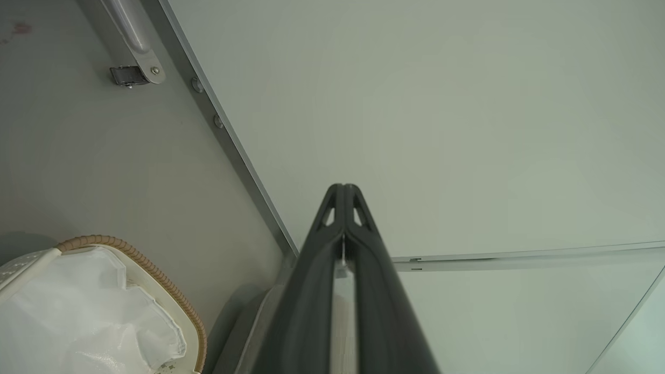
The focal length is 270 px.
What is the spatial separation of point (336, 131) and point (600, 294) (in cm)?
100.3

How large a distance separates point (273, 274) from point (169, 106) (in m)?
0.617

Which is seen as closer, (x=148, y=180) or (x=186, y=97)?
(x=148, y=180)

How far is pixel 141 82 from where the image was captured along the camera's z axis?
47.3 centimetres

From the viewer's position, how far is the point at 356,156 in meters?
0.659

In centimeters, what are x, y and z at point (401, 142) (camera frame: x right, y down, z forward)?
(16.5, -10.5, 61.3)

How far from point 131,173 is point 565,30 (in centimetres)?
82.1

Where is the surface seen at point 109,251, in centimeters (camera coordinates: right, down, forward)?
(-27.7, 8.0, 32.4)

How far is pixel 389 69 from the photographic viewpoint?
1.697ft

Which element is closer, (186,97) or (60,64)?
(60,64)

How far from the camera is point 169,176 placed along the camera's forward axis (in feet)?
1.886

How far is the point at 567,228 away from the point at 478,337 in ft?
2.112

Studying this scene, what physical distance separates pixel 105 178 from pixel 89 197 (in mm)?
42

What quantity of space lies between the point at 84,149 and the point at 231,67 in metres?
0.313

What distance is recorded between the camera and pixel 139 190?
0.507 meters

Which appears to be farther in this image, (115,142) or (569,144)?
(569,144)

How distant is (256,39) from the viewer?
1.714ft

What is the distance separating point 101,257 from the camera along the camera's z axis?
0.323 metres

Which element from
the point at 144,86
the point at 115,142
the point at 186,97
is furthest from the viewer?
the point at 186,97

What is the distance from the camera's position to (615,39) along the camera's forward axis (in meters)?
0.406

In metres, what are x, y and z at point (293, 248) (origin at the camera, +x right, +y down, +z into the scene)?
(-0.133, 0.217, 0.935)

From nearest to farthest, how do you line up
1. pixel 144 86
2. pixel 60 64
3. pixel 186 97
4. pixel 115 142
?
pixel 60 64 → pixel 115 142 → pixel 144 86 → pixel 186 97

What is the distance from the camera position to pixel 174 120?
0.599 metres
